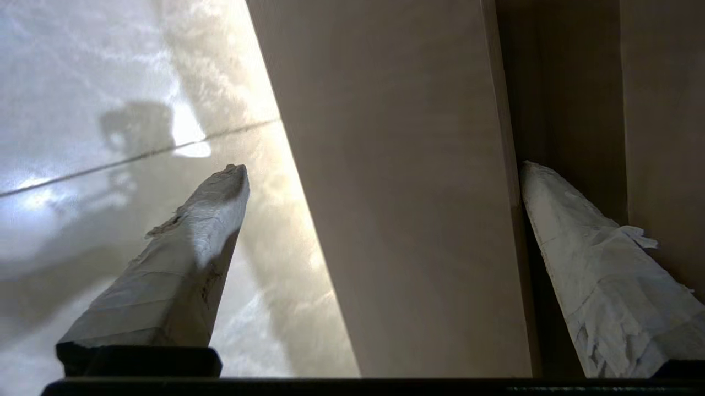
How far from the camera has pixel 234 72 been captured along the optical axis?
0.48 meters

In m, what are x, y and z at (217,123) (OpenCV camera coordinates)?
(-0.187, -0.102, 0.483)

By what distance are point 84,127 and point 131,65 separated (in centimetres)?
9.5

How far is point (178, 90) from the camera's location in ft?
1.49

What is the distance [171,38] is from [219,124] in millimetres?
116

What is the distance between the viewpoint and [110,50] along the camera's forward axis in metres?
0.42

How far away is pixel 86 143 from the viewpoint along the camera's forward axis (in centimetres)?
43.2

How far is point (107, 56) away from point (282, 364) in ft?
1.64

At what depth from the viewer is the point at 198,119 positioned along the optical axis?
0.47 m

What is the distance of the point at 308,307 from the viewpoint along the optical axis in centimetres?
58.3

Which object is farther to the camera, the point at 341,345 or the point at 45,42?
the point at 341,345

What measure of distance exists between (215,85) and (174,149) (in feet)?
0.33

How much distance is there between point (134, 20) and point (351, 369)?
2.066 feet

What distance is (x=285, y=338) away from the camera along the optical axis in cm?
57.1

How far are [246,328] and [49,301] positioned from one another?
0.801 feet

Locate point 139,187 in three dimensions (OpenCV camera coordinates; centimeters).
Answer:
(-28.4, -1.4, 46.4)

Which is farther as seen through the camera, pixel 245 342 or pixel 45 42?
pixel 245 342

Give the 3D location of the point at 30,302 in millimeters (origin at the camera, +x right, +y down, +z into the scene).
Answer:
(-366, 118, 396)

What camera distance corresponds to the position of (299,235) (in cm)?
56.3

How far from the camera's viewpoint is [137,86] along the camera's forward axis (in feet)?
1.43
